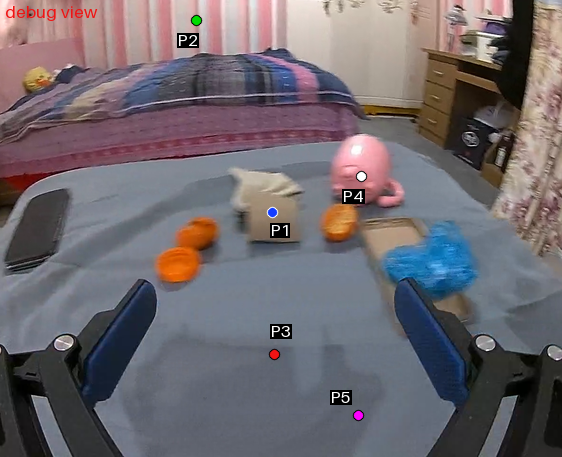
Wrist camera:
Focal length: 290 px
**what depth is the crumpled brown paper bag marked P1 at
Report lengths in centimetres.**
approx. 29.9 centimeters

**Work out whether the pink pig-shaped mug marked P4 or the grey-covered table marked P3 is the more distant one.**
the pink pig-shaped mug

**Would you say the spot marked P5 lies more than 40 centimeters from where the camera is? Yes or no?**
no

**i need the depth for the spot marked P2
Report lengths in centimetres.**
approx. 233.7 centimeters

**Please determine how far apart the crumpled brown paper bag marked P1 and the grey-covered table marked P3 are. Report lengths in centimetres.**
approx. 14.6 centimeters

